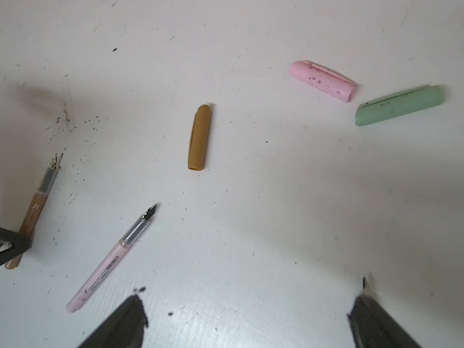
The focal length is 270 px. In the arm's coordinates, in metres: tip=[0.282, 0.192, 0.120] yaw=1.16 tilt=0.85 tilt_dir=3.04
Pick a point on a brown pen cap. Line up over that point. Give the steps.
Brown pen cap: pixel (200, 131)
Going straight down, the gripper lands at: (294, 282)
Offset right in the image ≈ -0.078 m
Offset up in the image ≈ 0.120 m
Image right, in the arm's axes = (cos(yaw), sin(yaw)) = (cos(1.16), sin(1.16)) = (0.399, 0.917)
Image up, in the arm's axes = (-sin(yaw), cos(yaw)) = (-0.917, 0.399)
Move = offset right × image right + offset up × image up = -0.078 × (0.399, 0.917) + 0.120 × (-0.917, 0.399) = (-0.141, -0.024) m
Goal = tip + move = (0.282, 0.192) + (-0.141, -0.024) = (0.141, 0.168) m
Distance to move = √((-0.141)² + (-0.024)²) = 0.143 m
Lined up before the move (within 0.02 m)? 0.143 ≥ 0.02, so no
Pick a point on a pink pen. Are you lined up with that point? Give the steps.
Pink pen: pixel (123, 245)
Going straight down, the gripper lands at: (294, 282)
Offset right in the image ≈ -0.154 m
Offset up in the image ≈ 0.027 m
Image right, in the arm's axes = (cos(yaw), sin(yaw)) = (cos(1.16), sin(1.16)) = (0.399, 0.917)
Image up, in the arm's axes = (-sin(yaw), cos(yaw)) = (-0.917, 0.399)
Move = offset right × image right + offset up × image up = -0.154 × (0.399, 0.917) + 0.027 × (-0.917, 0.399) = (-0.086, -0.130) m
Goal = tip + move = (0.282, 0.192) + (-0.086, -0.130) = (0.196, 0.062) m
Distance to move = √((-0.086)² + (-0.130)²) = 0.156 m
Lined up (within 0.02 m)? 0.156 ≥ 0.02, so no
